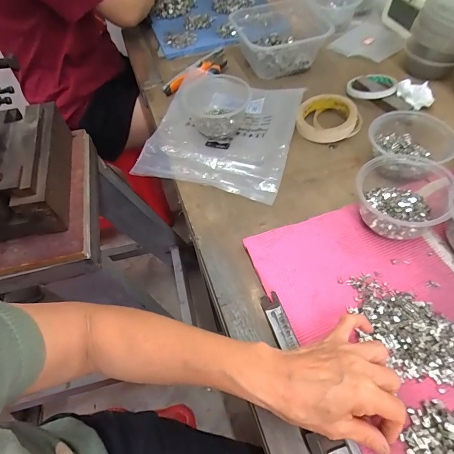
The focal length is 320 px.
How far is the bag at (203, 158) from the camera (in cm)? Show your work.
Edges: (131, 172), (305, 89)
Actual size ≈ 33.0 cm
Size in the image = √((305 - 131)² + (172 - 89)²) = 193 px
Distance = focal length · actual size / size in the image = 320 · 33.0 / 193 = 54.7 cm
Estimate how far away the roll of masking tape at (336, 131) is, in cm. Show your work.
Edges: (296, 121), (361, 121)
Actual size ≈ 11.3 cm
Size in the image = 361 - 296 = 65 px
Distance = focal length · actual size / size in the image = 320 · 11.3 / 65 = 55.6 cm
